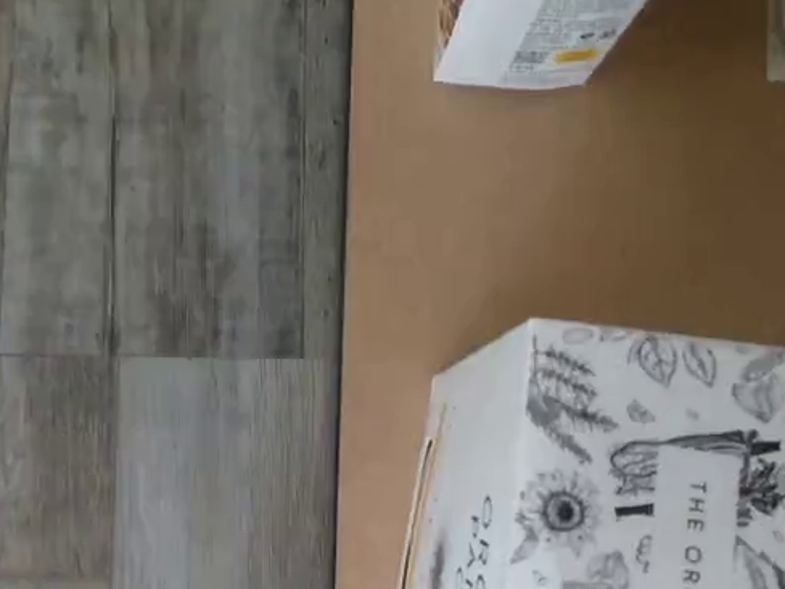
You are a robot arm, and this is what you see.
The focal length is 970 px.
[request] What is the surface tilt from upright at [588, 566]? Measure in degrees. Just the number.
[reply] 81
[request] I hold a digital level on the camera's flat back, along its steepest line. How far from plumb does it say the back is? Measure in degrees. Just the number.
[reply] 81
